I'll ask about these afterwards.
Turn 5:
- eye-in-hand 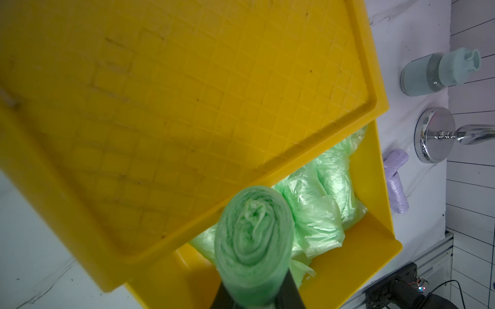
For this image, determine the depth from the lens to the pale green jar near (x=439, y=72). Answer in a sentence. The pale green jar near (x=439, y=72) is at a depth of 362 mm.
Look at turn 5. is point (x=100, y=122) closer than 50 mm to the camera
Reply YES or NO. NO
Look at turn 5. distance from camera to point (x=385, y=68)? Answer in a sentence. Relative to the camera, point (x=385, y=68) sits at a depth of 407 mm.
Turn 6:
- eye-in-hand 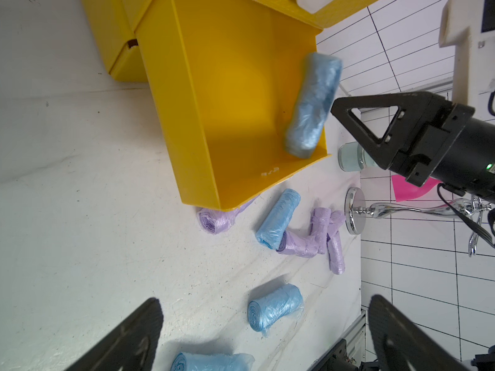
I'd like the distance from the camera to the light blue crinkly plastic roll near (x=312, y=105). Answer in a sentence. Along the camera's viewing axis, the light blue crinkly plastic roll near (x=312, y=105) is 235 mm out.
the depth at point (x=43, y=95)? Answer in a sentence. From the look of it, point (x=43, y=95) is 184 mm from the camera.
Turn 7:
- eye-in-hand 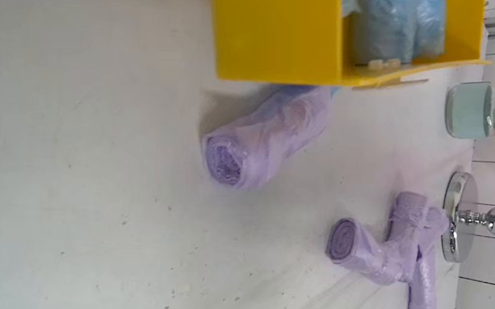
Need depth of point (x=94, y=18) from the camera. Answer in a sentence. Relative to the camera, point (x=94, y=18) sits at a depth of 206 mm.
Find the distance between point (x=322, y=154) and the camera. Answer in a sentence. Point (x=322, y=154) lies at roughly 357 mm from the camera.
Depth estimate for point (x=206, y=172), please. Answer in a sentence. Point (x=206, y=172) is at a depth of 258 mm.
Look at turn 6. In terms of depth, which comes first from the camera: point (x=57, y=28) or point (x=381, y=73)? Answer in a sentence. Between point (x=57, y=28) and point (x=381, y=73), the one that comes first in depth is point (x=57, y=28).
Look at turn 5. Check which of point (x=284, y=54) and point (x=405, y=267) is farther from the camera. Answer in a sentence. Of point (x=284, y=54) and point (x=405, y=267), the more distant from the viewpoint is point (x=405, y=267).
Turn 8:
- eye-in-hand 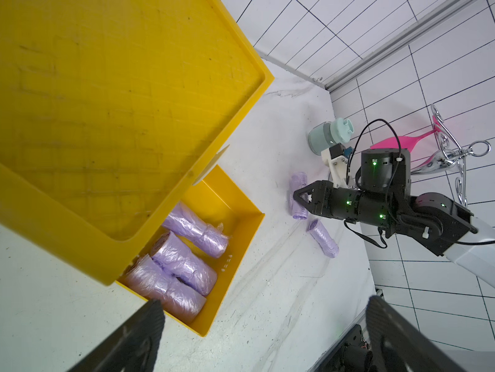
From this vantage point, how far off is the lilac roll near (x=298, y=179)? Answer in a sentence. Relative to the camera, the lilac roll near (x=298, y=179) sits at a depth of 537 mm.
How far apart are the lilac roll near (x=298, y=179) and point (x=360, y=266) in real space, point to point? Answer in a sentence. The distance of the lilac roll near (x=298, y=179) from point (x=360, y=266) is about 351 mm.
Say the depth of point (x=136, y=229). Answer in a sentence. The depth of point (x=136, y=229) is 101 mm.
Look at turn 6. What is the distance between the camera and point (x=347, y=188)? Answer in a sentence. The distance from the camera to point (x=347, y=188) comes out to 652 mm.
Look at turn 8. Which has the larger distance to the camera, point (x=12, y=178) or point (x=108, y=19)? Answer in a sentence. Checking point (x=12, y=178) against point (x=108, y=19), the farther from the camera turns out to be point (x=108, y=19).
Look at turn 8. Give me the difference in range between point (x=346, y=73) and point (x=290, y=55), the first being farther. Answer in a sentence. Behind point (x=290, y=55), at a greater camera distance, sits point (x=346, y=73), by 103 mm.
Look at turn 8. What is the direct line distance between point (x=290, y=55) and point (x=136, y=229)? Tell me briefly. Straight-line distance, point (x=290, y=55) to point (x=136, y=229): 668 mm.
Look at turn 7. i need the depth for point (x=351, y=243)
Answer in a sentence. Point (x=351, y=243) lies at roughly 354 mm from the camera.
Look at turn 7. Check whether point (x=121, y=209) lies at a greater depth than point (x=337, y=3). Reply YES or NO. YES
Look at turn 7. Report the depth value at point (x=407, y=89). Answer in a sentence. The estimated depth of point (x=407, y=89) from the camera is 493 mm.
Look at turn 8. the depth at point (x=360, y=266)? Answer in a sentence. In camera coordinates, point (x=360, y=266) has a depth of 640 mm.
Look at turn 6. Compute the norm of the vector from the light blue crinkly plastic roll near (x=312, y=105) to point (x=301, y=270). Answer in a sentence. The direct distance between the light blue crinkly plastic roll near (x=312, y=105) and point (x=301, y=270) works out to 337 mm.
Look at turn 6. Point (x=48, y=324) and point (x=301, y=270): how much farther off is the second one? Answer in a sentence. The range offset of point (x=301, y=270) beyond point (x=48, y=324) is 266 mm.
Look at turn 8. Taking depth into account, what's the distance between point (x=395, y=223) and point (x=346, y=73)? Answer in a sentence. The direct distance between point (x=395, y=223) and point (x=346, y=73) works out to 599 mm.
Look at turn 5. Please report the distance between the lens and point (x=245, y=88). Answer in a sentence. Along the camera's viewing axis, point (x=245, y=88) is 86 mm out.
